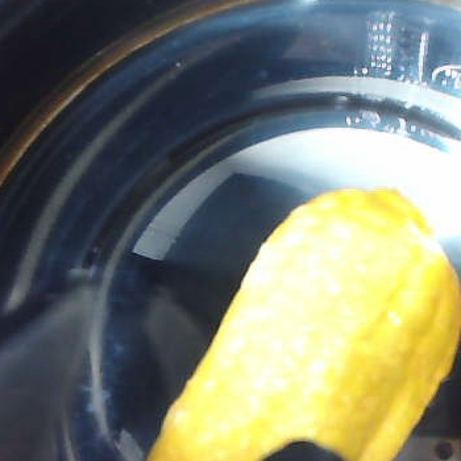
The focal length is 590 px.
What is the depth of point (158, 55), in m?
0.145
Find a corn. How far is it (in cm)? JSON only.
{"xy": [329, 353], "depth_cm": 9.1}
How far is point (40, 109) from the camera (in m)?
0.139
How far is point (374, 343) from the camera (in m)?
0.092
